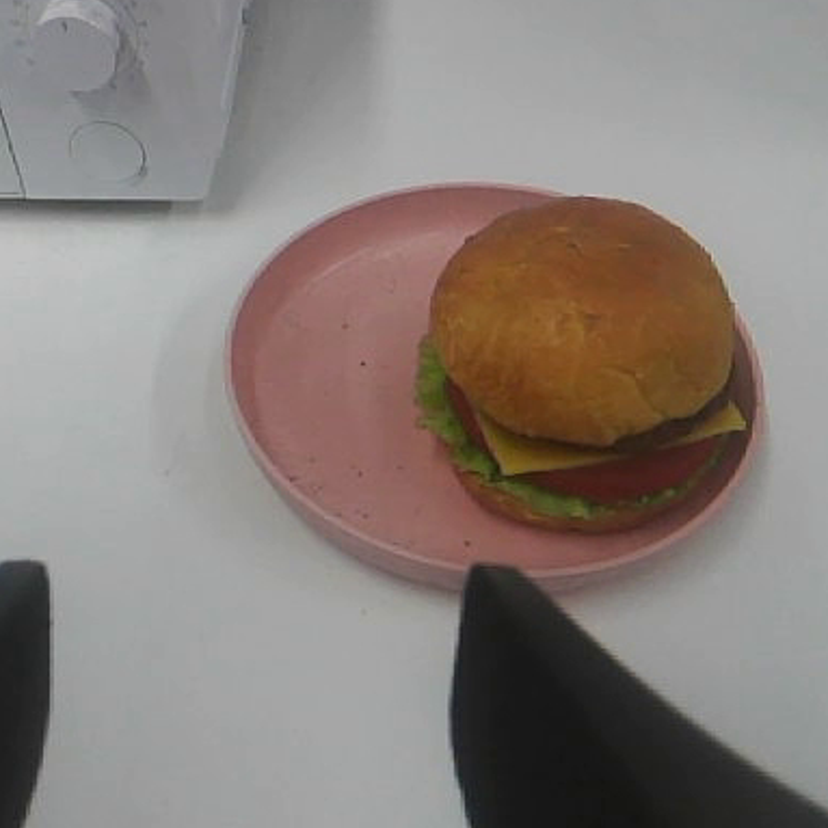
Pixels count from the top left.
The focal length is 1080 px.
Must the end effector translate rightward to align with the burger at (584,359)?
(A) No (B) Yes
(B)
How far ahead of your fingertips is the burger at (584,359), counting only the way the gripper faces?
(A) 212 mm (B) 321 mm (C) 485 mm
(A)
